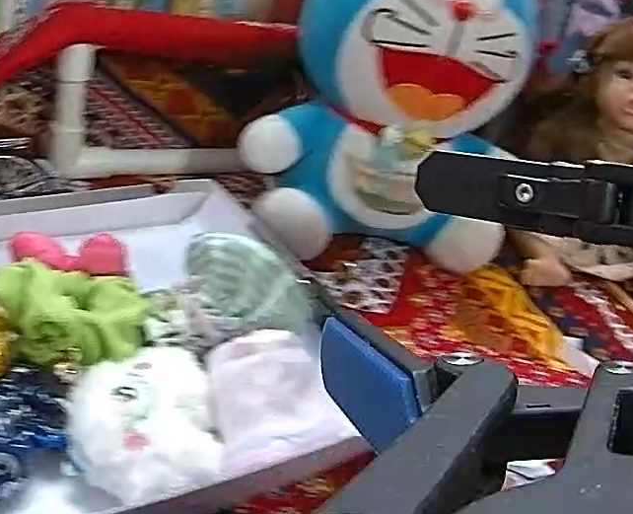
The camera is separated from the surface at (54, 312) by thirty-two centimetres.
Measured from the camera, the surface at (565, 203) is nineteen centimetres away.
A string stretched from the surface at (54, 312) to the surface at (552, 268) would measure forty-one centimetres.
The extra depth of the surface at (51, 78) over the surface at (486, 200) is thirty centimetres.
Seen from the camera, the surface at (191, 165) lies at a depth of fifty-eight centimetres.
Comparing the surface at (163, 373) and the surface at (552, 268), the more distant object is the surface at (552, 268).
As the crow flies, the surface at (565, 203) to the surface at (163, 373) is twenty-one centimetres.
